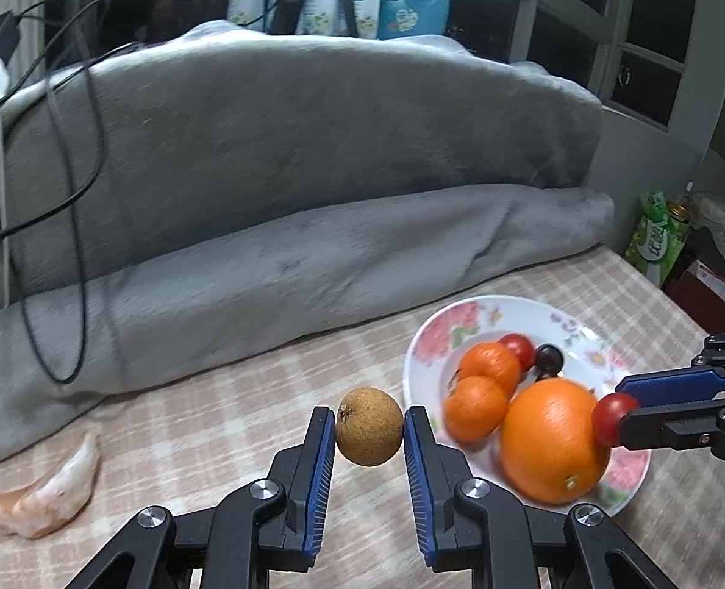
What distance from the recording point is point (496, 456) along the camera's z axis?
0.195m

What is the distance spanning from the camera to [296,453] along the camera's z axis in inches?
3.67

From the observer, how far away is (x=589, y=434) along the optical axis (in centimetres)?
14.5

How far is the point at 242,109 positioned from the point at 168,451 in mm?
211

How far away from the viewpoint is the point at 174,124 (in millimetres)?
185

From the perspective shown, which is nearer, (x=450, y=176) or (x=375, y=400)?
(x=375, y=400)

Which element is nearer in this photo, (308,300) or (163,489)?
(163,489)

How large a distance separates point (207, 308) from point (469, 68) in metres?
0.272

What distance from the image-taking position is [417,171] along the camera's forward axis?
304 mm

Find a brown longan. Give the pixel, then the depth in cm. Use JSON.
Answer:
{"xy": [368, 427], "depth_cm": 11.6}

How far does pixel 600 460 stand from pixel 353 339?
18.6 centimetres

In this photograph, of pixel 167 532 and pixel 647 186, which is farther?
pixel 647 186

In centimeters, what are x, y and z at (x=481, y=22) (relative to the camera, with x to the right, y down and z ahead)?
(41.6, -98.9, 104.1)

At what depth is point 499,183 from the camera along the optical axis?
365 mm

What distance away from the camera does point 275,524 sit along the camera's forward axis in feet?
0.227

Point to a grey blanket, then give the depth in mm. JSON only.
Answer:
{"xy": [267, 210], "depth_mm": 256}

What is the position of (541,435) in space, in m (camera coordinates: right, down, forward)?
(0.085, 0.065, 0.153)

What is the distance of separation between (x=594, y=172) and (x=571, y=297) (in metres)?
0.239

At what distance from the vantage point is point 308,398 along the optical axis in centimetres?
23.1
